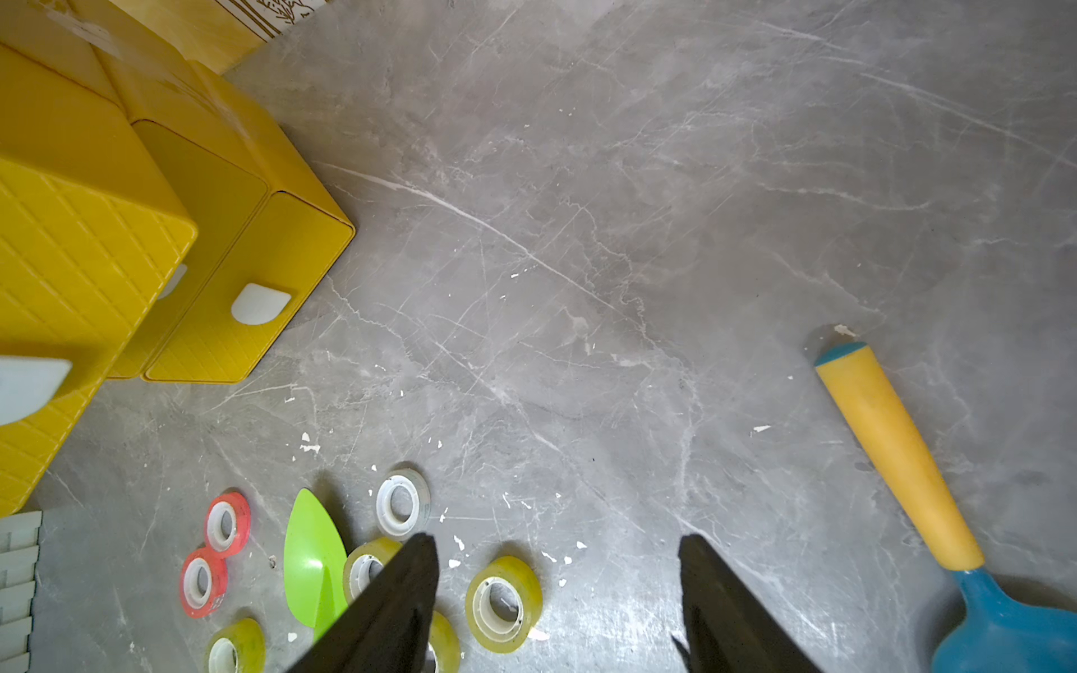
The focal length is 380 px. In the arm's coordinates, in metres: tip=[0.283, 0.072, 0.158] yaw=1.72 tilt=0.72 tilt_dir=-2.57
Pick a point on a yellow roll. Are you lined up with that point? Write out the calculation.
Yellow roll: pixel (499, 634)
Where the gripper would land if lowered straight down: (635, 469)
Gap right in the image ≈ -0.087 m
Gap up in the image ≈ -0.097 m
Image right, in the arm's axes = (cos(yaw), sin(yaw)) = (cos(1.72), sin(1.72)) = (-0.149, 0.989)
Image up, in the arm's axes = (-sin(yaw), cos(yaw)) = (-0.989, -0.149)
Move = gap right · image right + gap up · image up = -0.087 · (-0.149, 0.989) + (-0.097) · (-0.989, -0.149) = (0.109, -0.072) m
Target = tip + move = (0.283, 0.072) + (0.109, -0.072) = (0.392, 0.000) m
Length of the move = √(0.109² + (-0.072)²) = 0.131 m
Lined up (within 0.02 m)? 0.131 ≥ 0.02, so no
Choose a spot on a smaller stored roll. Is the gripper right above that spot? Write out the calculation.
Smaller stored roll: pixel (376, 552)
Where the gripper would land if lowered straight down: (635, 469)
Gap right in the image ≈ -0.186 m
Gap up in the image ≈ -0.063 m
Image right, in the arm's axes = (cos(yaw), sin(yaw)) = (cos(1.72), sin(1.72)) = (-0.149, 0.989)
Image up, in the arm's axes = (-sin(yaw), cos(yaw)) = (-0.989, -0.149)
Move = gap right · image right + gap up · image up = -0.186 · (-0.149, 0.989) + (-0.063) · (-0.989, -0.149) = (0.090, -0.175) m
Target = tip + move = (0.283, 0.072) + (0.090, -0.175) = (0.373, -0.103) m
Length of the move = √(0.090² + (-0.175)²) = 0.197 m
Lined up (within 0.02 m)? 0.197 ≥ 0.02, so no
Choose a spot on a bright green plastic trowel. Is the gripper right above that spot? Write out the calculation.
Bright green plastic trowel: pixel (316, 554)
Where the gripper would land if lowered straight down: (635, 469)
Gap right in the image ≈ -0.259 m
Gap up in the image ≈ -0.076 m
Image right, in the arm's axes = (cos(yaw), sin(yaw)) = (cos(1.72), sin(1.72)) = (-0.149, 0.989)
Image up, in the arm's axes = (-sin(yaw), cos(yaw)) = (-0.989, -0.149)
Move = gap right · image right + gap up · image up = -0.259 · (-0.149, 0.989) + (-0.076) · (-0.989, -0.149) = (0.114, -0.245) m
Target = tip + move = (0.283, 0.072) + (0.114, -0.245) = (0.397, -0.173) m
Length of the move = √(0.114² + (-0.245)²) = 0.270 m
Lined up (within 0.02 m)? 0.270 ≥ 0.02, so no
